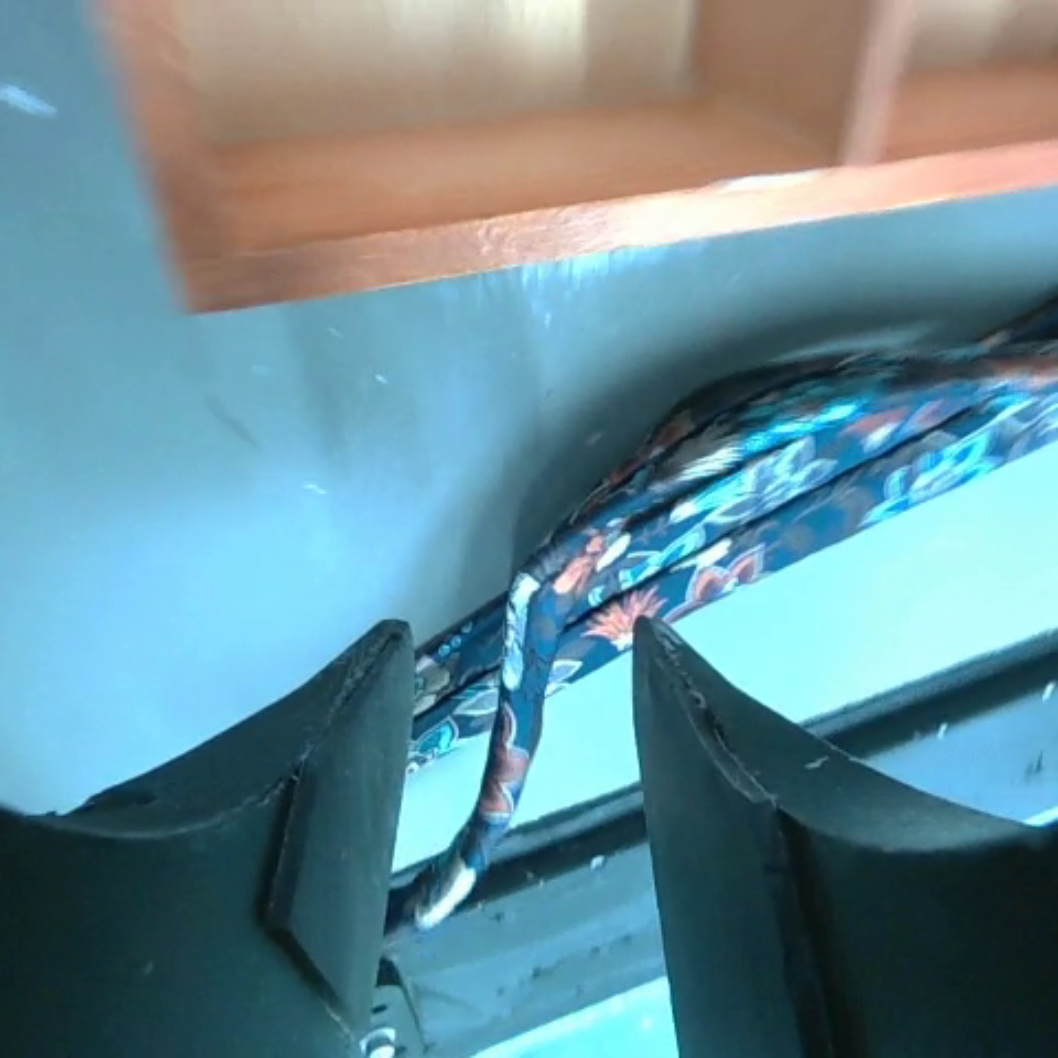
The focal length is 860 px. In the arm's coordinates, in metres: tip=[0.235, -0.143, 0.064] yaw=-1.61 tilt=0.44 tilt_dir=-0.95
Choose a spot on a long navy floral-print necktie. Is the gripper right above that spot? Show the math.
Long navy floral-print necktie: at (834, 452)
Spot straight below the gripper: (440, 495)
Offset right in the picture ~ 0.101 m
Offset up in the picture ~ -0.007 m (measured in the arm's xy plane; from this camera angle, the point appears above the landing spot)
Picture right, in the arm's axes = (cos(yaw), sin(yaw)) = (cos(-1.61), sin(-1.61)) = (-0.039, -0.999)
Picture up, in the arm's axes = (-sin(yaw), cos(yaw)) = (0.999, -0.039)
Move = offset right * picture right + offset up * picture up = 0.101 * (-0.039, -0.999) + (-0.007) * (0.999, -0.039) = (-0.011, -0.101) m
Goal = tip + move = (0.235, -0.143) + (-0.011, -0.101) = (0.224, -0.244) m
Length of the move = sqrt((-0.011)**2 + (-0.101)**2) = 0.102 m
Lined up (within 0.02 m)? 0.102 >= 0.02, so no
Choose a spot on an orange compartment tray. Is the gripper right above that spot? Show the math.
Orange compartment tray: at (525, 210)
Spot straight below the gripper: (440, 495)
Offset right in the picture ~ 0.001 m
Offset up in the picture ~ 0.073 m
Picture right, in the arm's axes = (cos(yaw), sin(yaw)) = (cos(-1.61), sin(-1.61)) = (-0.039, -0.999)
Picture up, in the arm's axes = (-sin(yaw), cos(yaw)) = (0.999, -0.039)
Move = offset right * picture right + offset up * picture up = 0.001 * (-0.039, -0.999) + 0.073 * (0.999, -0.039) = (0.073, -0.004) m
Goal = tip + move = (0.235, -0.143) + (0.073, -0.004) = (0.308, -0.147) m
Length of the move = sqrt(0.073**2 + (-0.004)**2) = 0.073 m
Lined up (within 0.02 m)? 0.073 >= 0.02, so no
